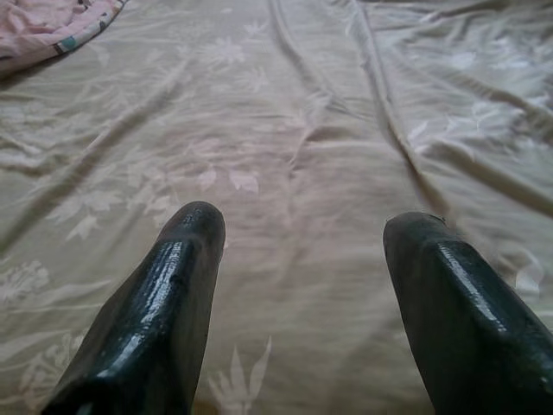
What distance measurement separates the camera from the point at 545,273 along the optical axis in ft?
0.970

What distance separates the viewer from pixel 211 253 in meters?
0.087

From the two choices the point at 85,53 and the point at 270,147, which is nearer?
the point at 270,147

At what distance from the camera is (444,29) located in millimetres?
616

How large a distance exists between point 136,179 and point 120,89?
0.209 metres

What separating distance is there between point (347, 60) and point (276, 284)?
0.406 metres

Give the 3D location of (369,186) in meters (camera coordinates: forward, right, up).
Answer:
(0.372, 0.100, 0.022)

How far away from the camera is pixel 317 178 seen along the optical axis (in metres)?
0.387

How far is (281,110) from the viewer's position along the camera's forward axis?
1.562 feet

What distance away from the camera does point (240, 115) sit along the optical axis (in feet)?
1.548

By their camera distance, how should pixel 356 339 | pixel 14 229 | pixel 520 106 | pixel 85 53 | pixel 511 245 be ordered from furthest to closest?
pixel 85 53
pixel 520 106
pixel 14 229
pixel 511 245
pixel 356 339

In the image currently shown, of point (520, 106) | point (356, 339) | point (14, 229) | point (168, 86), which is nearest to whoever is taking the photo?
point (356, 339)

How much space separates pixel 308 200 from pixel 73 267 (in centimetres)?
23.7

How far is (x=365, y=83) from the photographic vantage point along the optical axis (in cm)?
50.8

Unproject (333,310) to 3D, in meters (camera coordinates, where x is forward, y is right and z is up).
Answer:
(0.288, 0.047, -0.086)

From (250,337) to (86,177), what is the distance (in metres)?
0.275

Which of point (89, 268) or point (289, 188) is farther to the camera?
point (289, 188)

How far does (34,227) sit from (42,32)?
17.33 inches

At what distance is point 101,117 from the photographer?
1.585ft

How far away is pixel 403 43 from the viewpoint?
0.587 m

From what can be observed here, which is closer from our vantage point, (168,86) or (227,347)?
(227,347)

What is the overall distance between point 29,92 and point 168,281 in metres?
0.615

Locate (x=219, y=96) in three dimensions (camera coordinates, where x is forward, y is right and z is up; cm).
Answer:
(50.6, -8.1, 16.0)
